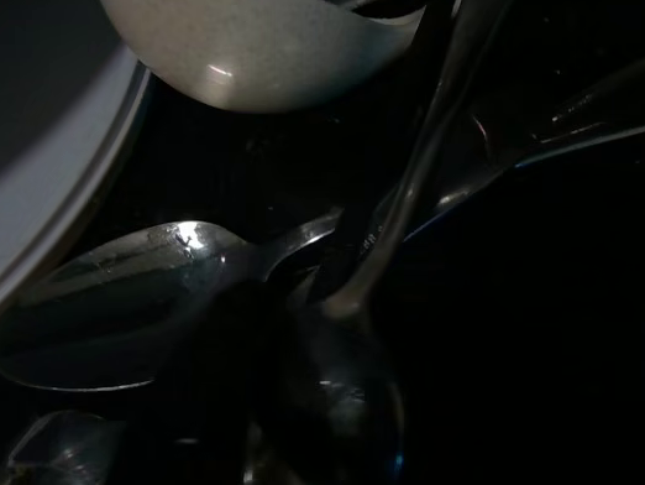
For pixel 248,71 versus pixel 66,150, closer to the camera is pixel 248,71.
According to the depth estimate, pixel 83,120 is 14 centimeters from the camera.
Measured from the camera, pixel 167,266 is 11 centimeters away.
